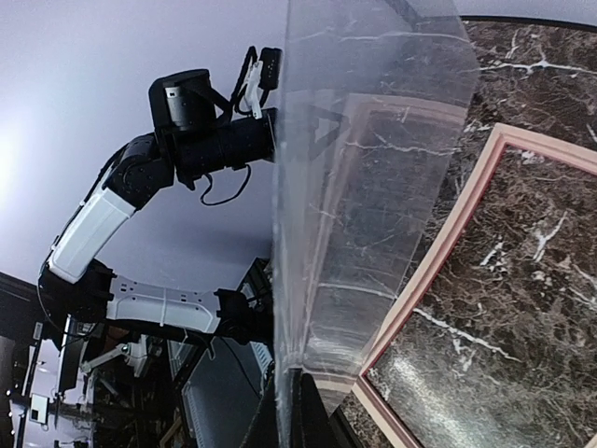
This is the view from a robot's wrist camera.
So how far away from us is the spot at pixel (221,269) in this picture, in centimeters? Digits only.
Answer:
79
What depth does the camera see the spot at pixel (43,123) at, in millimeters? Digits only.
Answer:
485
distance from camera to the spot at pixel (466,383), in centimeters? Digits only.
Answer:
31
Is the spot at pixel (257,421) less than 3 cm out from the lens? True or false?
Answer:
false
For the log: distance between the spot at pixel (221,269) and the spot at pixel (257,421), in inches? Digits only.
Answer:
29
